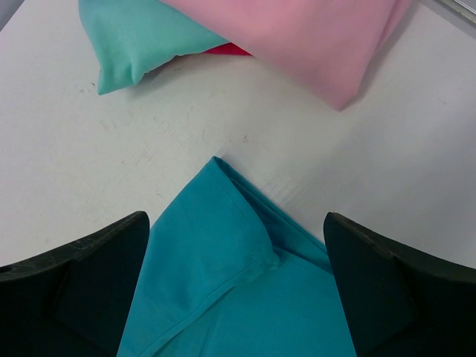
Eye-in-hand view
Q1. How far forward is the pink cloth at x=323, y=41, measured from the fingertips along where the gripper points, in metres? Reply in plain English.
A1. In the gripper's forward direction, the gap from the tips to the pink cloth at x=323, y=41 measures 0.12 m.

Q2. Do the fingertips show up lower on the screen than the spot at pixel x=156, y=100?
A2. Yes.

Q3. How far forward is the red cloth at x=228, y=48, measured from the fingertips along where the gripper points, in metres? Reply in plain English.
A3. In the gripper's forward direction, the gap from the tips to the red cloth at x=228, y=48 measures 0.17 m.

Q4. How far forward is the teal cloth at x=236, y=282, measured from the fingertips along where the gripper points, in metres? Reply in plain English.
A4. In the gripper's forward direction, the gap from the tips to the teal cloth at x=236, y=282 measures 0.01 m.

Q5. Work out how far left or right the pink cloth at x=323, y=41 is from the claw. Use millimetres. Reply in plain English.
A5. The left/right gap between the gripper fingers and the pink cloth at x=323, y=41 measures 63 mm right.

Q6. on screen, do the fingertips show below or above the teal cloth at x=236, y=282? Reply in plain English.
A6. In the picture, the fingertips are above the teal cloth at x=236, y=282.

